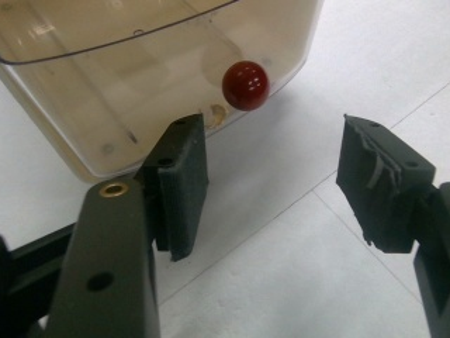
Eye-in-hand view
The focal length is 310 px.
Determine the physical width of the small dark-red round knob at (245, 83). (in centimeters) Leave out the unit.
1.6
From the camera, how far is the small dark-red round knob at (245, 83) (centimeters)? Leave out the unit.
10.5
